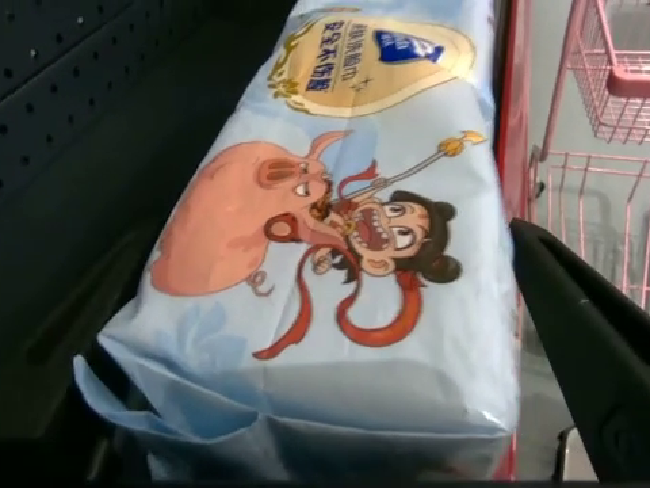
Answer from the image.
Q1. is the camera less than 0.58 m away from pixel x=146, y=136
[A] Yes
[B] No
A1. [A]

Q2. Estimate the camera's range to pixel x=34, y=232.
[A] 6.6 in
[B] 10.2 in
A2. [B]

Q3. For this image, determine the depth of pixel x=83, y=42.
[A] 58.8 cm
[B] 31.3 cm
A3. [B]

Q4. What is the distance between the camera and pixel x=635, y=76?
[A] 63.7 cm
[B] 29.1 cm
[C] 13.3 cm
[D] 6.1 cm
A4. [A]

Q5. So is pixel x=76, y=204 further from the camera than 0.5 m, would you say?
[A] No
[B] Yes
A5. [A]

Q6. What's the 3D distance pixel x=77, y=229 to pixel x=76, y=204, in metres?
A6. 0.024 m.

